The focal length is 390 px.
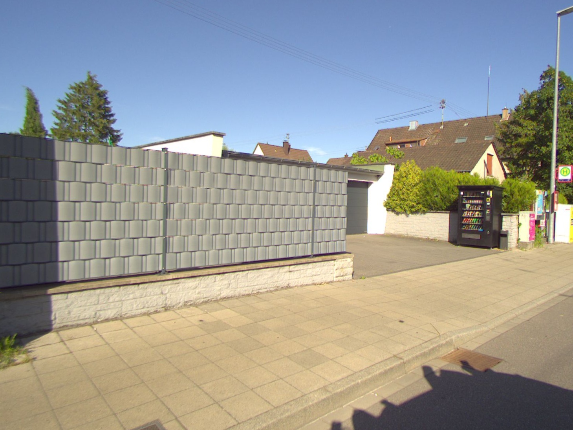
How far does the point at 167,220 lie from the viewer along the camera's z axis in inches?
189

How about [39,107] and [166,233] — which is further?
[39,107]

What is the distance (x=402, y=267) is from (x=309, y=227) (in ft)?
9.43

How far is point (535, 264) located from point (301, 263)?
274 inches

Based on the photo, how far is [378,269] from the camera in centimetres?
788

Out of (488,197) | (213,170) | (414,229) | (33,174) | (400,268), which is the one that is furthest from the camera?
(414,229)

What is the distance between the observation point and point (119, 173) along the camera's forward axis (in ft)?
14.8

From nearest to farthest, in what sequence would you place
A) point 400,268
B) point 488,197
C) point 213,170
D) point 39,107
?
1. point 213,170
2. point 400,268
3. point 488,197
4. point 39,107

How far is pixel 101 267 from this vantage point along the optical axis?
173 inches

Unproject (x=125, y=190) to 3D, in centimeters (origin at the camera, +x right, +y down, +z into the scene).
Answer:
(-182, -27, 452)

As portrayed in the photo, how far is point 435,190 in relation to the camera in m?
14.5

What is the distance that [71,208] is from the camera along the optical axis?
13.8 ft

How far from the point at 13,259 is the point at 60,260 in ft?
1.27

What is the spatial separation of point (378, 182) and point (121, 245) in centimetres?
1306

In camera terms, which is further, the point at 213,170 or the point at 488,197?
the point at 488,197

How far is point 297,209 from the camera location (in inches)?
244

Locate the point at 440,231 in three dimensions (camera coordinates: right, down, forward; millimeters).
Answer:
(5824, 587, 14424)

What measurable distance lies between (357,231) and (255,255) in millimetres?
10648

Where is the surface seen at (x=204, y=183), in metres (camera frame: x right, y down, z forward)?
(-1.07, -0.39, 5.18)

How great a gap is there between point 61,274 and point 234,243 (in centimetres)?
208

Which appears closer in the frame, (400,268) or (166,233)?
(166,233)

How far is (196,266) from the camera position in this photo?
530cm

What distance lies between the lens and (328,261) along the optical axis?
668cm
